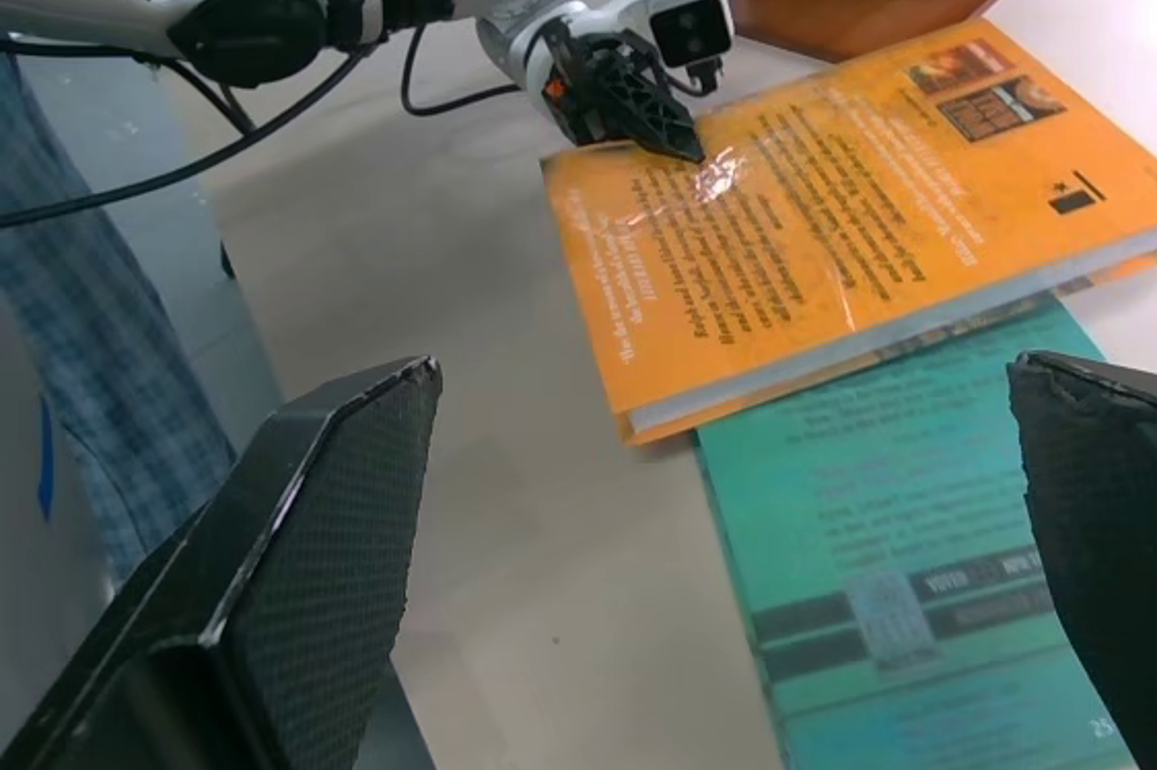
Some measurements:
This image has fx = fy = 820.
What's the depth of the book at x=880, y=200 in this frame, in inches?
14.2 inches
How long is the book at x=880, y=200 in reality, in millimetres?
257 millimetres
